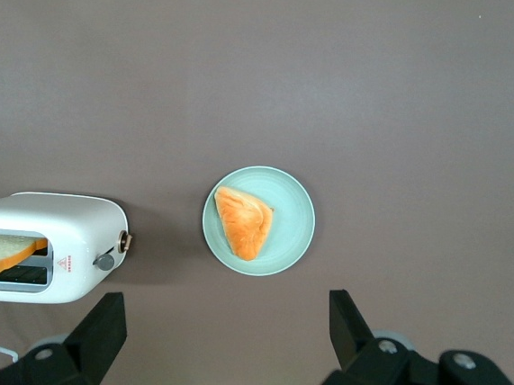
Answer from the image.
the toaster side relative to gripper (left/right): left
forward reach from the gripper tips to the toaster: 33.6 centimetres
